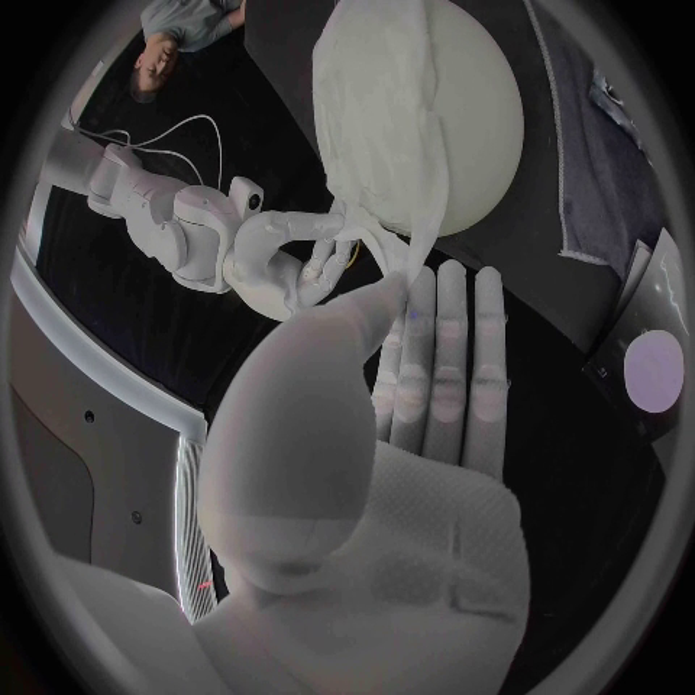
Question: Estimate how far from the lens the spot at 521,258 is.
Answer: 6.5 inches

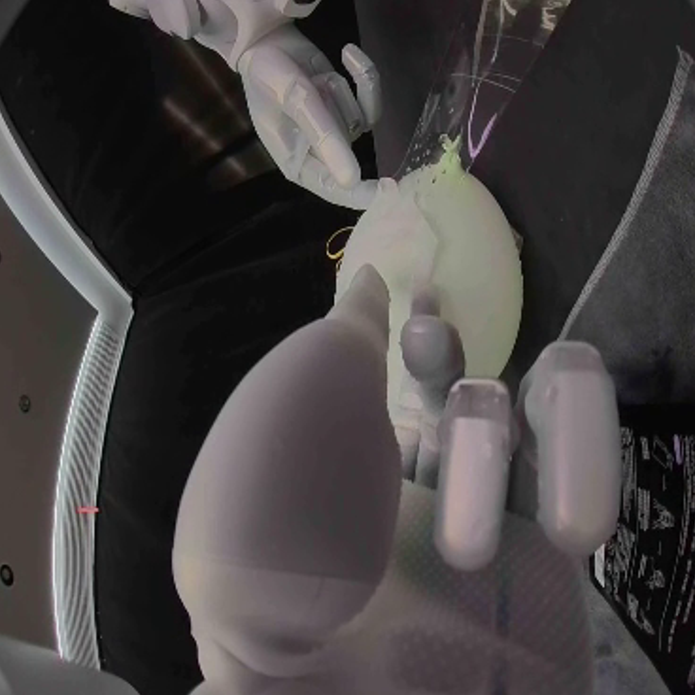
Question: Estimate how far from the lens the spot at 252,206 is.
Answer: 44.6 inches

